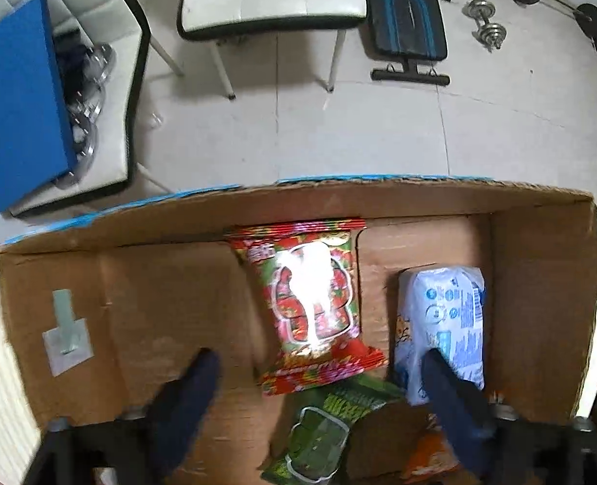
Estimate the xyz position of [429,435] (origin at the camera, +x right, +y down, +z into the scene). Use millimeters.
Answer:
(105, 156, 189)

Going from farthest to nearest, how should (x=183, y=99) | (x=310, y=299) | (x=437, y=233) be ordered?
(x=183, y=99)
(x=437, y=233)
(x=310, y=299)

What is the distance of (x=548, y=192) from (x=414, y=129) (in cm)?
90.0

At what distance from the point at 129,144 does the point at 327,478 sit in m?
0.605

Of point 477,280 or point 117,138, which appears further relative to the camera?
point 117,138

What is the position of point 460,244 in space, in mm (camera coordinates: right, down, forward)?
(121, 0, 202)

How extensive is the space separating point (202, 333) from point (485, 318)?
21.9cm

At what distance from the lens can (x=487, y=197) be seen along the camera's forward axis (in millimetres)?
126

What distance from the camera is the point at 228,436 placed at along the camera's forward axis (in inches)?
7.97

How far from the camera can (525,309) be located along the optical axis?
0.164 meters

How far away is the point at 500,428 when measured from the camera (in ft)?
0.175

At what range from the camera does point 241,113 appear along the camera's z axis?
0.882 meters

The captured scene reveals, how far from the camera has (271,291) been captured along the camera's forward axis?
6.76 inches

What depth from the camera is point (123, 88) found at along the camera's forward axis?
48.7 cm

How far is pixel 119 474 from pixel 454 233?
0.231m

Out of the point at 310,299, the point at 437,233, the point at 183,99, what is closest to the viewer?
the point at 310,299

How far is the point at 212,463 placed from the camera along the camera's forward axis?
0.659 ft

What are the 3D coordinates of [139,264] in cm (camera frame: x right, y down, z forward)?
(-11.6, 1.4, 19.7)

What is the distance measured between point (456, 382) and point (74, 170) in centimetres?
68.4

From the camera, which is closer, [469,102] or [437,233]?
[437,233]

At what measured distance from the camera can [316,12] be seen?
1.623 feet

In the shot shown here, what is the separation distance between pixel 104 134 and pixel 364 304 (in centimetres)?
58.8

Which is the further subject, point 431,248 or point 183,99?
point 183,99
